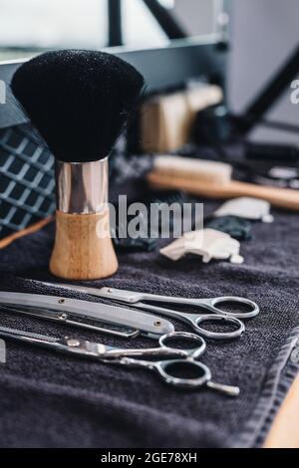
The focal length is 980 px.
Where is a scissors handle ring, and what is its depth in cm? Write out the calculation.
Location: (183, 380)
Edge pixels: (155, 368), (210, 377)
Span in pixels = sqrt((210 - 155)^2 + (377 - 368)^2) = 56 px
Real span: about 3.0 cm
Depth = focal length * real span / span in pixels = 980 * 3.0 / 56 = 52.5 cm
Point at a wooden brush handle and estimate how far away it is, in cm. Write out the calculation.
Location: (82, 247)
Edge pixels: (74, 214), (91, 279)
Span in pixels = sqrt((91 - 74)^2 + (279 - 214)^2) = 67 px
Real span: about 4.4 cm
Depth = focal length * real span / span in pixels = 980 * 4.4 / 67 = 64.4 cm
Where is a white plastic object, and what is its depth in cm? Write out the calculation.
Location: (204, 246)
Edge pixels: (160, 249), (239, 247)
Span in pixels = sqrt((239 - 160)^2 + (249 - 247)^2) = 79 px
Real span: about 5.6 cm
Depth = focal length * real span / span in pixels = 980 * 5.6 / 79 = 69.5 cm
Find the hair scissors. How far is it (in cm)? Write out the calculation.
Location: (178, 314)
Edge pixels: (53, 286), (254, 316)
Span in pixels = sqrt((254 - 53)^2 + (316 - 286)^2) = 203 px
Real span: about 12.6 cm
Depth = focal length * real span / span in pixels = 980 * 12.6 / 203 = 60.8 cm
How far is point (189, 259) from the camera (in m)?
0.693
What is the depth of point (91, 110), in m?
0.605
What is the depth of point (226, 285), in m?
0.651
